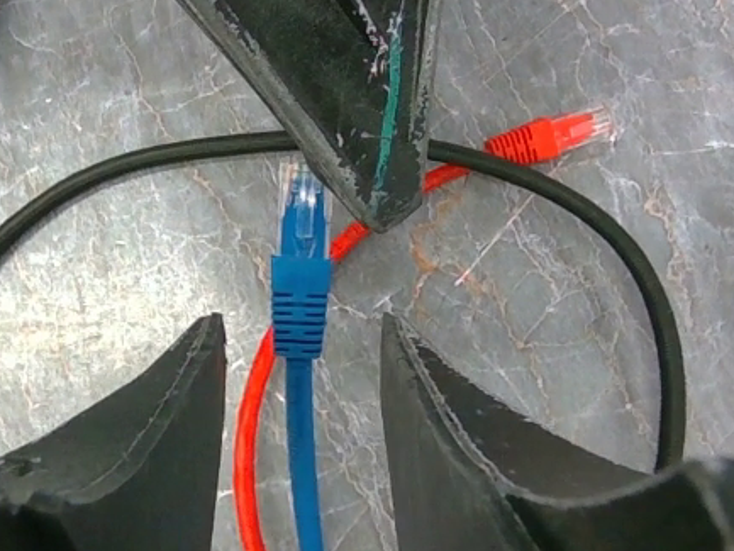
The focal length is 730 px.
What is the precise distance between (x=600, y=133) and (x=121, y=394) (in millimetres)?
209

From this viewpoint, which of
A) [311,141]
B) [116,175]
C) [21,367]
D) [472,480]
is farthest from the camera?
[116,175]

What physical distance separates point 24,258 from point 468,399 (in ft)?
0.560

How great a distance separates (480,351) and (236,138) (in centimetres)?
10.4

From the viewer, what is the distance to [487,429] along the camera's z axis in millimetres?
90

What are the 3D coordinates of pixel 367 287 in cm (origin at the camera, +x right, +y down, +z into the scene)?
(-0.1, 0.4, 23.3)

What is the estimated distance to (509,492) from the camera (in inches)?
2.52

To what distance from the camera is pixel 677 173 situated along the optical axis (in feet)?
0.854

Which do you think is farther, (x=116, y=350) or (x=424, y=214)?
(x=424, y=214)

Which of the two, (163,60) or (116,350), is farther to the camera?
(163,60)

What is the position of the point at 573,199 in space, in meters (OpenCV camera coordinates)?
(0.064, -0.024, 0.235)

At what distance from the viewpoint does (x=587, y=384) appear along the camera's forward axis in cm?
23.3

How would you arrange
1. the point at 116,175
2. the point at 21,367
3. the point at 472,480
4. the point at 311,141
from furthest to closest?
the point at 116,175
the point at 21,367
the point at 311,141
the point at 472,480

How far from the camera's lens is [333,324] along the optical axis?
0.228m

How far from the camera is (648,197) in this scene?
256mm

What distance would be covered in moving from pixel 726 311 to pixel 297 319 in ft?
0.525

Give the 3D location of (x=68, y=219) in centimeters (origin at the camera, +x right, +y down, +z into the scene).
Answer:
(-9.5, -1.8, 22.5)

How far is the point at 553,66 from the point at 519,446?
0.212m

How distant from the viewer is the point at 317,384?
8.72 inches

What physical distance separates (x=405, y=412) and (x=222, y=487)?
4.71 inches

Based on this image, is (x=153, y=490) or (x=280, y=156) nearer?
(x=153, y=490)

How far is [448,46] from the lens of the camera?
0.264 m

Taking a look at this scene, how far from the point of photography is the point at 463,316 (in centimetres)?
23.4
